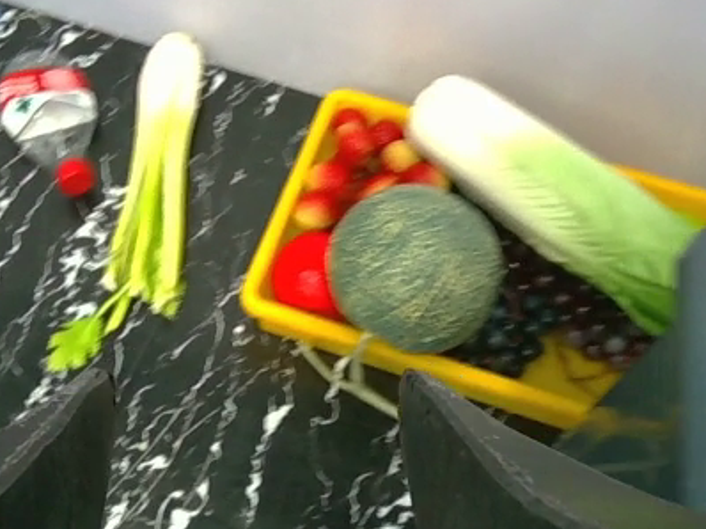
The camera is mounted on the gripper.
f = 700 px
To push the cap at (73, 173) off the farther of the photo's left and right edges, which side of it do I poke, left or right?
A) right B) left
Answer: B)
To crop the cap at (73, 173) out of the photo while keeping the melon, which edge should you trim from: top or bottom?
A) top B) bottom
Answer: A)
Suppose the melon is centered in the frame; which way should the camera turn to center the cap at (73, 173) instead, right or left?
A) left B) right
Answer: A)
Suppose a camera move to centre the yellow tray at (563, 386) is too large. Which side of centre will the yellow tray at (563, 386) end up on, right or left?
A) left B) right
Answer: A)
If a hook dragged the yellow tray at (563, 386) horizontally until it reached the nearer side edge of the picture, would it move right or left?
A) right B) left
Answer: A)
